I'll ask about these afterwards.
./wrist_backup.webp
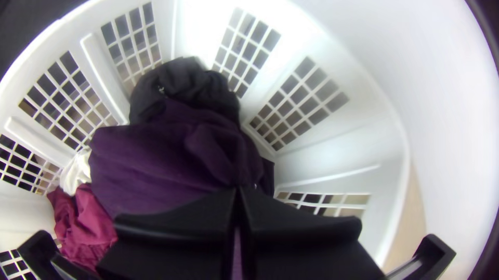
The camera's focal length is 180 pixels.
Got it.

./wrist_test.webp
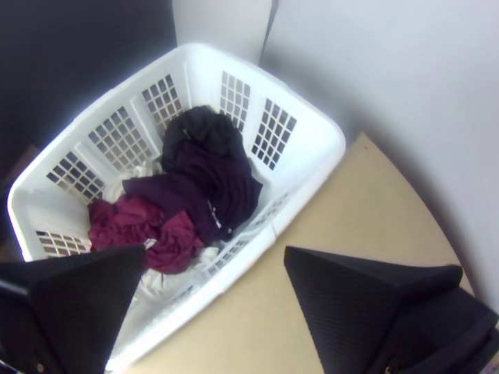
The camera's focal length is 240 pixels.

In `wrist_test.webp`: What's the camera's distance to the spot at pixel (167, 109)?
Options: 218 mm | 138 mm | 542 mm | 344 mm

542 mm

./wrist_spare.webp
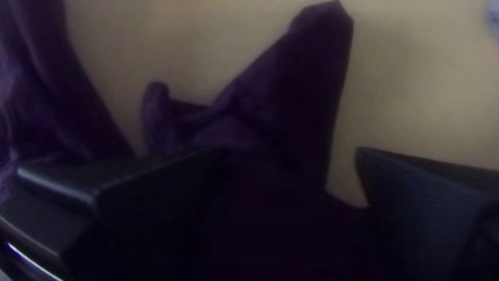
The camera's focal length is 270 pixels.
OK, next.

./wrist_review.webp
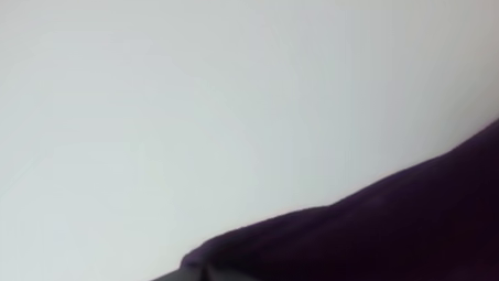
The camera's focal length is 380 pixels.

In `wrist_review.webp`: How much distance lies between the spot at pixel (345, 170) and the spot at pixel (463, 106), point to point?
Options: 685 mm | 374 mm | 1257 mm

374 mm

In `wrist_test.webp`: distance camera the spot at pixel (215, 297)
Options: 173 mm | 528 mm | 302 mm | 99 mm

302 mm

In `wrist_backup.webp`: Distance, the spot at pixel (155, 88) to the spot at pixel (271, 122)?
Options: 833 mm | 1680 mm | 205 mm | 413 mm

205 mm

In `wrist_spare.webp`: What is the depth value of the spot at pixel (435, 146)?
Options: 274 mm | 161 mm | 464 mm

161 mm

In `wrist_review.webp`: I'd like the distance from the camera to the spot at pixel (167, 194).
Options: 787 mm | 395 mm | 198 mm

787 mm

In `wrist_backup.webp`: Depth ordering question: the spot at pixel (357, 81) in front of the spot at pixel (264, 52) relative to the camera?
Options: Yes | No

Yes

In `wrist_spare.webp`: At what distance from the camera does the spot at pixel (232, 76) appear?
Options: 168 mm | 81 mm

168 mm

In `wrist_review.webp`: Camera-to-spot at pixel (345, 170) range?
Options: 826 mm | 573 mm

826 mm

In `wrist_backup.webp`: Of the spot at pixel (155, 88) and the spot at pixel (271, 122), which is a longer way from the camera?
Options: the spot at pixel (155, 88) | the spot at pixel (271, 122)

the spot at pixel (271, 122)

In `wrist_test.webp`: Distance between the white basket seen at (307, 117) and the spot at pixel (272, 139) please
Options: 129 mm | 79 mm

129 mm

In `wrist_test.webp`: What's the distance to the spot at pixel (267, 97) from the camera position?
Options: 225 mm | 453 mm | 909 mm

453 mm

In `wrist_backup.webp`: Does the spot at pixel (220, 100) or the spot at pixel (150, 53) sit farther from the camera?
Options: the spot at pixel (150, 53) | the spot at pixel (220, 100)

the spot at pixel (220, 100)

